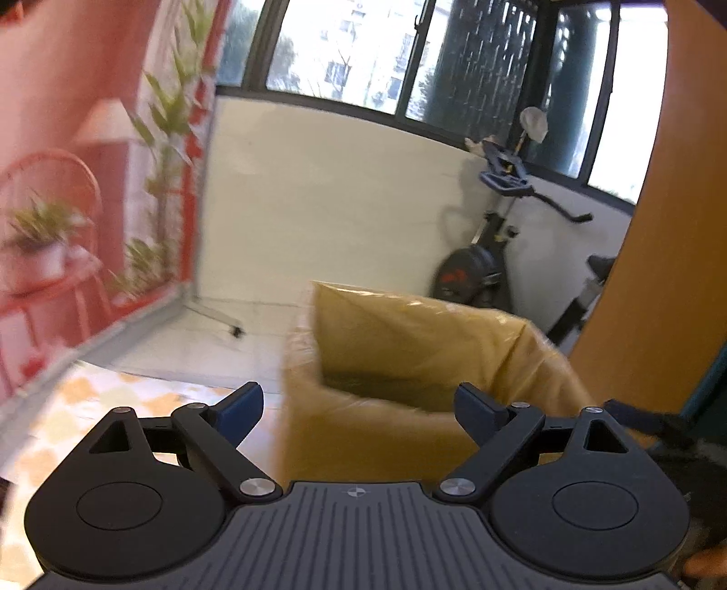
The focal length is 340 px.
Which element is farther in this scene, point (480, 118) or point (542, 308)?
point (480, 118)

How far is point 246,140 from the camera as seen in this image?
1310 mm

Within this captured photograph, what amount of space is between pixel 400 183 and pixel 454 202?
0.316m

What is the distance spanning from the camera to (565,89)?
1382 millimetres

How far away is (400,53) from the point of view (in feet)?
4.552

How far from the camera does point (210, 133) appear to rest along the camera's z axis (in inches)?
49.19

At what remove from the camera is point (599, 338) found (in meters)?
0.561

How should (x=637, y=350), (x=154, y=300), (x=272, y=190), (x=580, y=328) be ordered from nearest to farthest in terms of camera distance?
(x=637, y=350) → (x=580, y=328) → (x=154, y=300) → (x=272, y=190)

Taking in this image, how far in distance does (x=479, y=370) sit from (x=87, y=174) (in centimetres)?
103.5

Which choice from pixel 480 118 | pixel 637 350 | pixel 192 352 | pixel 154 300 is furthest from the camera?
pixel 480 118

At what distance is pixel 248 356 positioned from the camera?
132.6cm

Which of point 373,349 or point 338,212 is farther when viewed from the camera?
point 338,212

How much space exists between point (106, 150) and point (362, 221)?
119.5cm

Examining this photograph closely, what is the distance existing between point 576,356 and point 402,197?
1.214 m

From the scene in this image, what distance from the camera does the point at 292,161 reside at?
1.411m

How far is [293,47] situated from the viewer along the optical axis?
1.271m

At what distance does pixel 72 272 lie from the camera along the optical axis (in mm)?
699

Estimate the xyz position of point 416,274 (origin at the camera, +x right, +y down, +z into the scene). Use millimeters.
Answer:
(297, -178, 1833)

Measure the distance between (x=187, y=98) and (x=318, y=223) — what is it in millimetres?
850

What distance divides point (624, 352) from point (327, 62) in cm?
168.1

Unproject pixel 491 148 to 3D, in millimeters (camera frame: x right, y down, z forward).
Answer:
(568, -699, 1300)

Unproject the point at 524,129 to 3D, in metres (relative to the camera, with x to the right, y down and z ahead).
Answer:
(0.898, -0.985, 1.534)

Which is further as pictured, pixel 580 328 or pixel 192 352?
pixel 192 352
